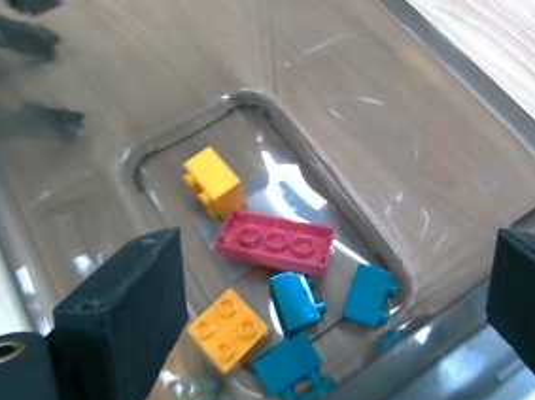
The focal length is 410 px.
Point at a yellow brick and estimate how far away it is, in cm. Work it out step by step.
Location: (227, 331)
Edges: (206, 352), (251, 310)
Size in the image = sqrt((251 - 206)**2 + (352 - 310)**2) = 62 px
Actual size ~ 3.1 cm
Distance = focal length * actual size / size in the image = 410 * 3.1 / 62 = 20.5 cm
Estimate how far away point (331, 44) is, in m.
0.318
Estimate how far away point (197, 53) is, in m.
0.319
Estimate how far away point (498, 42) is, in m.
0.315
